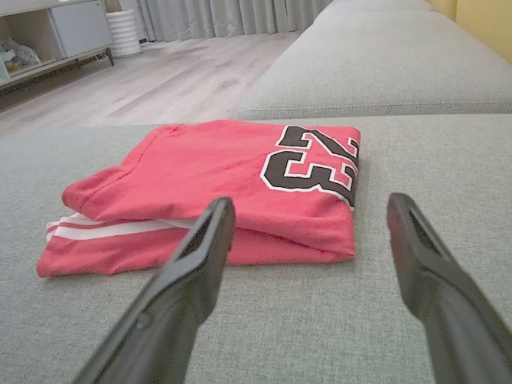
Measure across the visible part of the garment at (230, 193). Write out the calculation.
True size ≈ 20.4 cm
Edges: (64, 203), (354, 187)
Apparent size = sqrt((354 - 64)^2 + (203 - 187)^2) = 290 px
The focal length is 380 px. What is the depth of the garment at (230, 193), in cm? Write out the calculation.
Distance = focal length * true size / apparent size = 380 * 20.4 / 290 = 26.7 cm
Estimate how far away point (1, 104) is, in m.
2.224
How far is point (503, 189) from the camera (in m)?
0.285
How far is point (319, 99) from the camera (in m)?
0.654
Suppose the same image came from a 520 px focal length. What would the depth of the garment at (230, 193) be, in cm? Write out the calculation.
Distance = focal length * true size / apparent size = 520 * 20.4 / 290 = 36.6 cm
